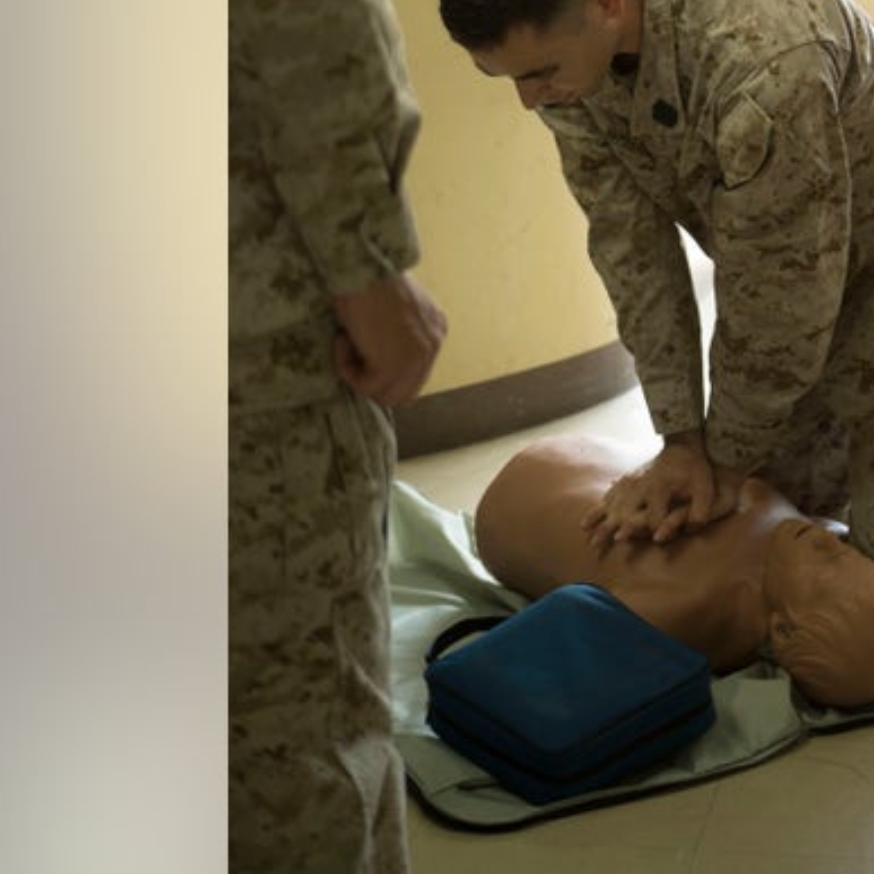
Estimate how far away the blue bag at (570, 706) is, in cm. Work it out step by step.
Edges: (464, 759), (675, 640)
Real size ≈ 23.2 cm
Size in the image = sqrt((675 - 464)^2 + (759 - 640)^2) = 242 px
Focal length ≈ 2380 px
Depth = focal length * real size / size in the image = 2380 * 23.2 / 242 = 228.2 cm
